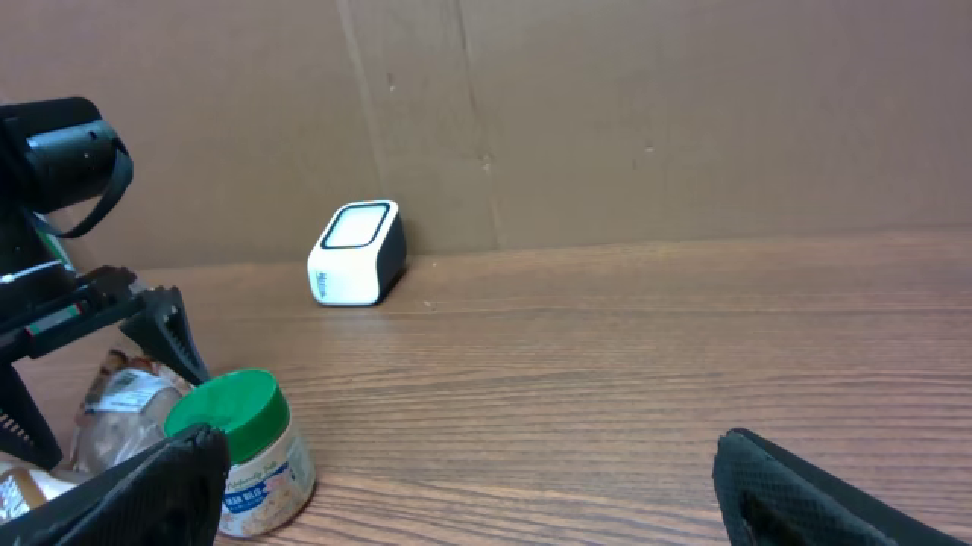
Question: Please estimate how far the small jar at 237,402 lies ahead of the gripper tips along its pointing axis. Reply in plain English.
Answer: The small jar at 237,402 is 6.4 in ahead.

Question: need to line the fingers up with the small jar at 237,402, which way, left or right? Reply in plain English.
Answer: My answer: left.

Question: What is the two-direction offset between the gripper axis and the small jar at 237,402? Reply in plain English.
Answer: Move the gripper 5.8 in to the left and 4.9 in down.

